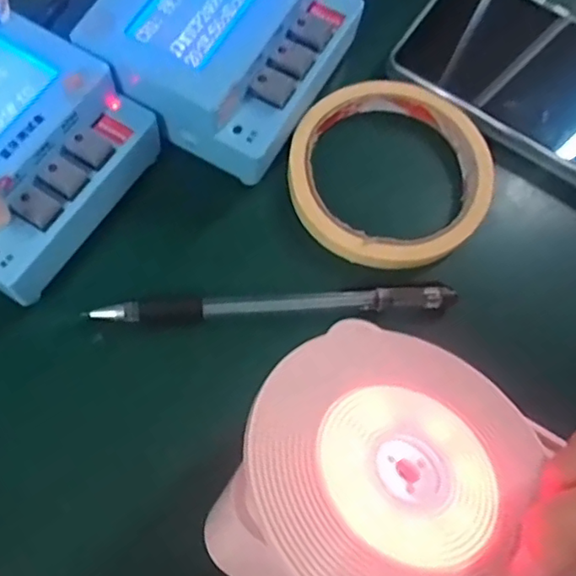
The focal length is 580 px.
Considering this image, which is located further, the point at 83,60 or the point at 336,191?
the point at 336,191

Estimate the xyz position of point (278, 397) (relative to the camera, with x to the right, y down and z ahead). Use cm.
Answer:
(-0.3, 3.5, 18.6)

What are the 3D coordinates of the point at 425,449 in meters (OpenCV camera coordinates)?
(0.043, 0.052, 0.193)

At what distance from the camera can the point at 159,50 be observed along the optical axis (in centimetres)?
25.4

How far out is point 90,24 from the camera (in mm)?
251

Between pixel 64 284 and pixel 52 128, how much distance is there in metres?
0.068

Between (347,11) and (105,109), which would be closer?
(105,109)

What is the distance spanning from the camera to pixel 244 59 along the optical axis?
0.254 meters

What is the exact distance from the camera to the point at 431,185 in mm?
298

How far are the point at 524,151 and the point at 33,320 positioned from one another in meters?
0.245

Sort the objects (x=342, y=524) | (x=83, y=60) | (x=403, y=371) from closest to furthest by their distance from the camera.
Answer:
(x=342, y=524) < (x=403, y=371) < (x=83, y=60)

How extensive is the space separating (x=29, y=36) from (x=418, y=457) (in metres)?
0.234

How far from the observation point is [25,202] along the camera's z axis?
0.231m

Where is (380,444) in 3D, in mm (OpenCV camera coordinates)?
(29, 50, 190)

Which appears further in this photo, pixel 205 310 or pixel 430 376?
pixel 205 310

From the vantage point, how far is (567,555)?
159mm

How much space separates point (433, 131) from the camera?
0.996ft

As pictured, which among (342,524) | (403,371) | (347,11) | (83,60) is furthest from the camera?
(347,11)

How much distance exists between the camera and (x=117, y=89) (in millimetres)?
260

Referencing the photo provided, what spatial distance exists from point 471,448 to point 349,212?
0.474 feet

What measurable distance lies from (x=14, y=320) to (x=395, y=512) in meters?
0.178

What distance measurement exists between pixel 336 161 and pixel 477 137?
6.7cm

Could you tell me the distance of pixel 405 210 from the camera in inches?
11.82
